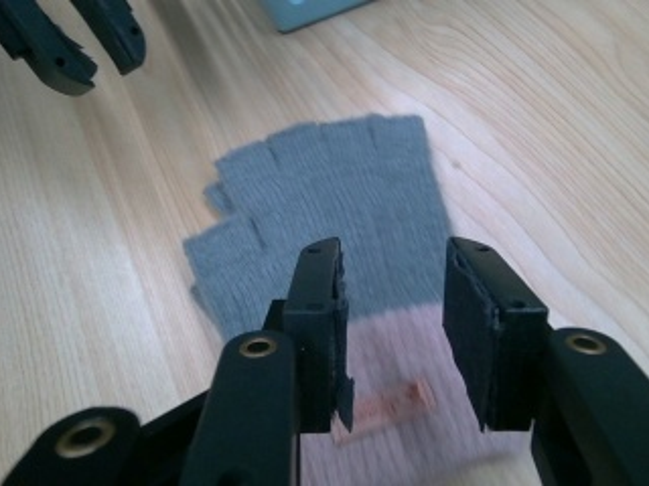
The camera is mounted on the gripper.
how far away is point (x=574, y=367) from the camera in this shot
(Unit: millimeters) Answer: 60 millimeters
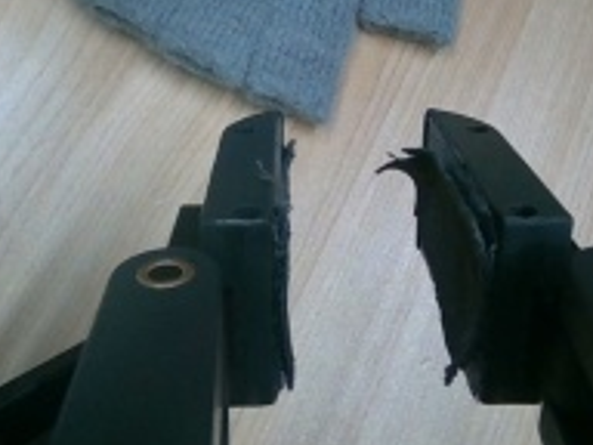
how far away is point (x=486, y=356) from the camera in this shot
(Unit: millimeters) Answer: 83 millimeters
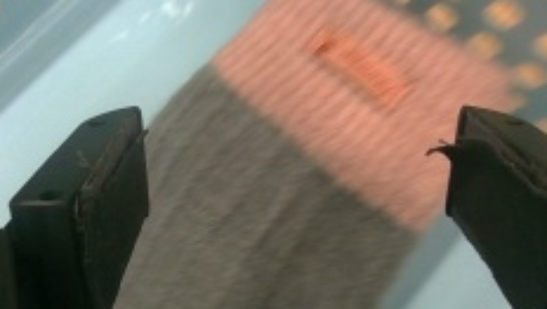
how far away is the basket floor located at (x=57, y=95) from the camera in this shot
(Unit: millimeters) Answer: 205 millimeters
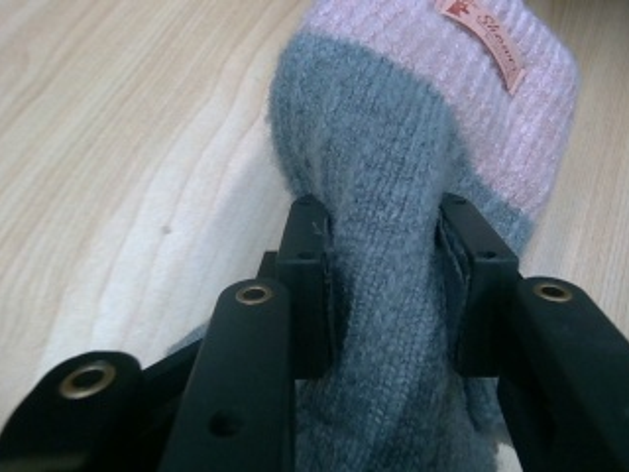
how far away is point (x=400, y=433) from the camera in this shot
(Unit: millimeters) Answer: 81 millimeters
